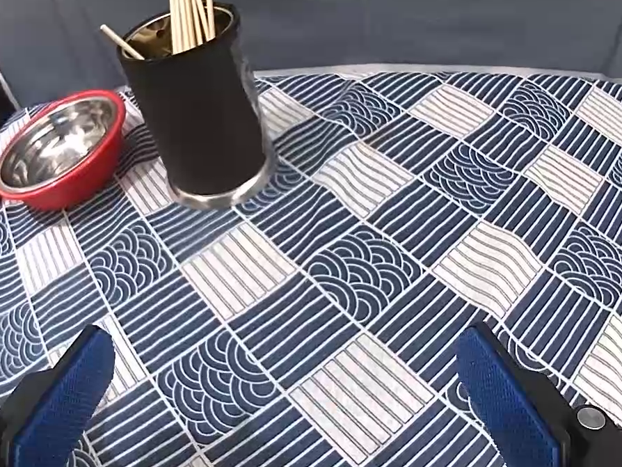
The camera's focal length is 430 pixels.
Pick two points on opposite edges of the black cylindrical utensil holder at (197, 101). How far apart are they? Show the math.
True span ≈ 9.8 cm
Edges: (146, 122), (255, 95)
Apparent span = √((255 - 146)² + (122 - 95)²) = 112 px
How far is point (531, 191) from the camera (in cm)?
35.7
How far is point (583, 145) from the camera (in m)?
0.390
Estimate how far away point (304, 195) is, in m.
0.404
